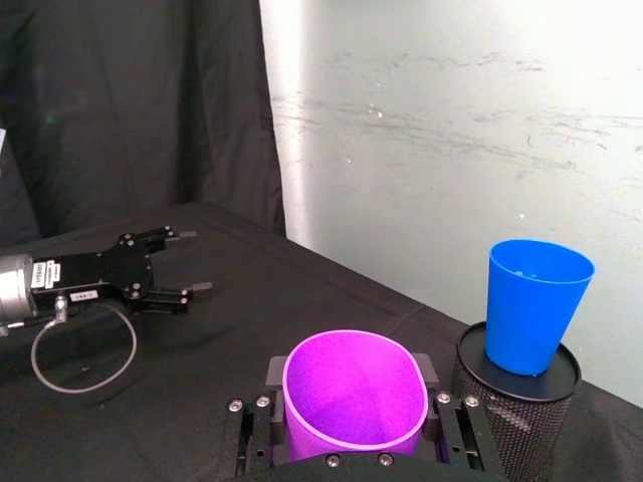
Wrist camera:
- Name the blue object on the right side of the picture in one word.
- Cup
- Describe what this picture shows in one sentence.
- A gripper holds a purple cup over a black cloth-covered surface, with a blue cup standing on a black mesh container to the right and another robotic gripper on the left.
- From the camera's point of view, which is nearer: pixel (588, 412) or the purple cup seen at (351, 396)?
- The purple cup seen at (351, 396).
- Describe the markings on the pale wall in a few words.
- Dark horizontal scuffs and scratches
- Depth-wise, which is further back, pixel (544, 439) or pixel (336, 321)?
- Pixel (336, 321).
- Are the camera and pixel (611, 56) more than 10 in apart? (Y/N)
- Y.
